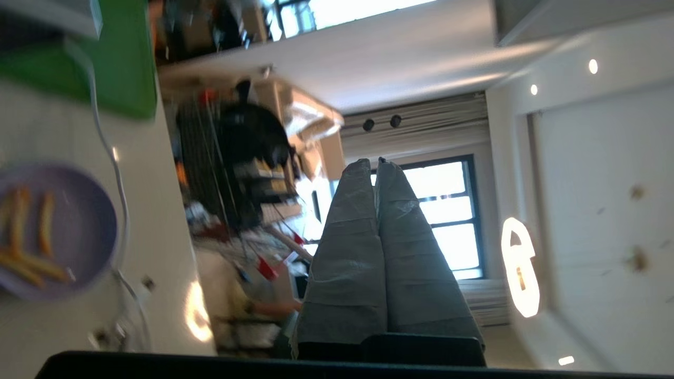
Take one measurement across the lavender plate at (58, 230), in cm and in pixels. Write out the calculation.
Real span ≈ 19.9 cm
Edges: (58, 163), (58, 298)
Span in the image = 298 − 163 = 135 px
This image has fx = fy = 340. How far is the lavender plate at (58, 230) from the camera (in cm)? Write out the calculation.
Depth = focal length × real span ÷ span in the image = 340 × 19.9 ÷ 135 = 50.1 cm
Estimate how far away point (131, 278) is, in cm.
61.7
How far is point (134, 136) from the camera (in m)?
0.68
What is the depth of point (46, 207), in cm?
49.6
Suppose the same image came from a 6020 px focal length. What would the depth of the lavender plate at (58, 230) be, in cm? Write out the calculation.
Depth = focal length × real span ÷ span in the image = 6020 × 19.9 ÷ 135 = 887.4 cm
